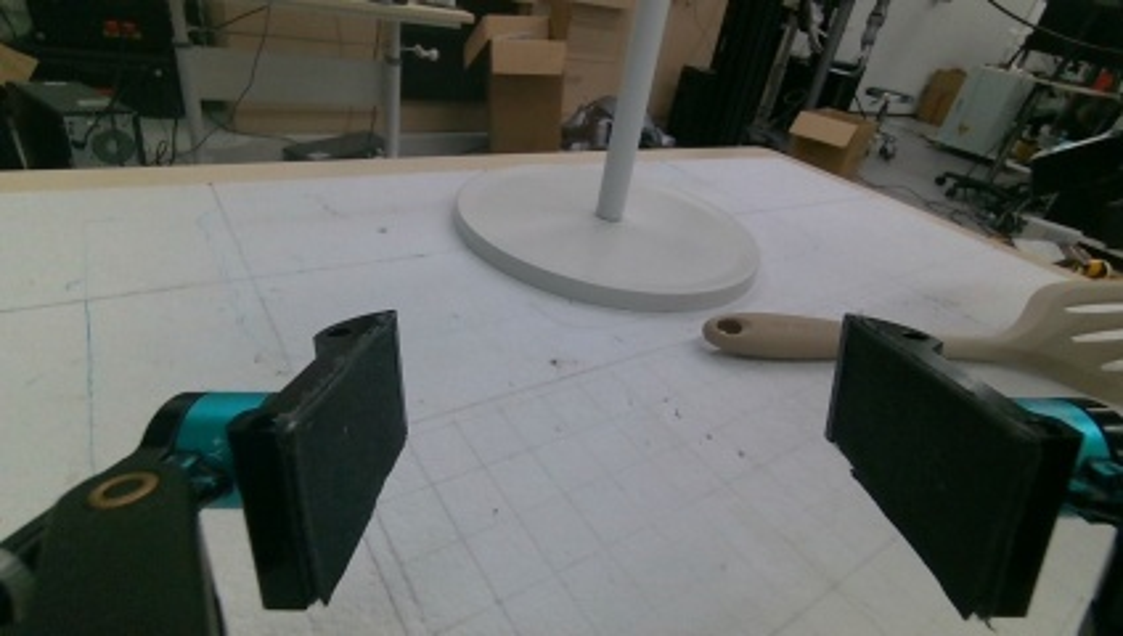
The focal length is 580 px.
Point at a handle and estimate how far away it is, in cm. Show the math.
Location: (777, 337)
Opposite edges: (769, 355), (773, 313)
Span in the image = sqrt((773 - 769)^2 + (355 - 313)^2) = 42 px
True span ≈ 2.2 cm
Depth = focal length * true span / span in the image = 580 * 2.2 / 42 = 30.4 cm
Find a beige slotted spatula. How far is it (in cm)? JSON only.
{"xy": [1063, 340], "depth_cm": 32.9}
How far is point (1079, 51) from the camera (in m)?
3.051
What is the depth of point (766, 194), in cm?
55.2
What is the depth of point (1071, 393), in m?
0.323
